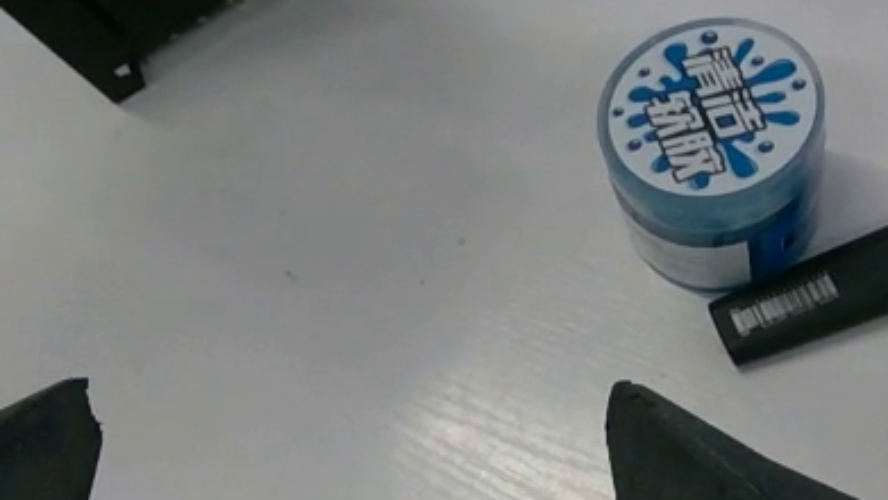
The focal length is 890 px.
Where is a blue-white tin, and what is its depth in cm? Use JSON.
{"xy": [714, 126], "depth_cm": 25.7}
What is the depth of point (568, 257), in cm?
33.5
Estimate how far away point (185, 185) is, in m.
0.43
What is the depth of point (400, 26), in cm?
41.0
